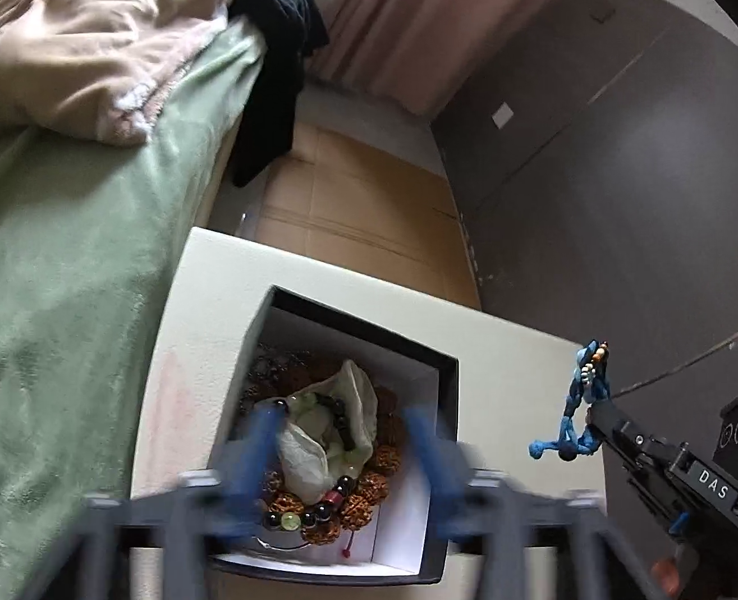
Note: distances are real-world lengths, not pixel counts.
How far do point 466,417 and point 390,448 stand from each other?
0.094m

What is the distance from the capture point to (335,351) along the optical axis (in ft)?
0.562

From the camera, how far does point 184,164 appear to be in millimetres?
234

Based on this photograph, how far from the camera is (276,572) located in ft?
0.298

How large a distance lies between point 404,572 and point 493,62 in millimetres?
1636

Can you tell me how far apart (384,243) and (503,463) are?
0.781 m

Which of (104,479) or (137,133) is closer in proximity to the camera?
(104,479)

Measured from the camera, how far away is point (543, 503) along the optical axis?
0.217 feet

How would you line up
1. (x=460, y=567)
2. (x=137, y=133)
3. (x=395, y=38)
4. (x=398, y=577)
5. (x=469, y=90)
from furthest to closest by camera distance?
(x=469, y=90), (x=395, y=38), (x=137, y=133), (x=460, y=567), (x=398, y=577)

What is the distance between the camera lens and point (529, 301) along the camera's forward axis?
87.6cm

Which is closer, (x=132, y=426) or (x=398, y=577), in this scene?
(x=398, y=577)

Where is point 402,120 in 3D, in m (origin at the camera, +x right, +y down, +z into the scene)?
(0.164, -0.825, 1.437)

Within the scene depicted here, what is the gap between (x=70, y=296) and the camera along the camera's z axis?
13.8 centimetres

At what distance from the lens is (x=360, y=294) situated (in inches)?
9.57

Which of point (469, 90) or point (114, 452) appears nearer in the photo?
point (114, 452)

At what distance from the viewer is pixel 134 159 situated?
7.92 inches

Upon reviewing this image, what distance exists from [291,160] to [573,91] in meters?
0.923

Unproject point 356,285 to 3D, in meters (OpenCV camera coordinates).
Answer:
(-0.009, -0.010, 0.245)

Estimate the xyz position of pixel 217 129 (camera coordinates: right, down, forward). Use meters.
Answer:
(-0.153, -0.181, 0.305)

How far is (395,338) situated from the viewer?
0.546 feet

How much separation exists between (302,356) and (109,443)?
11.4 centimetres

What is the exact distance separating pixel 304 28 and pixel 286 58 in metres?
0.075

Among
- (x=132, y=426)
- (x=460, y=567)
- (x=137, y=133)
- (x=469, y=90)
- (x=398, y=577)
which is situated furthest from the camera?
(x=469, y=90)
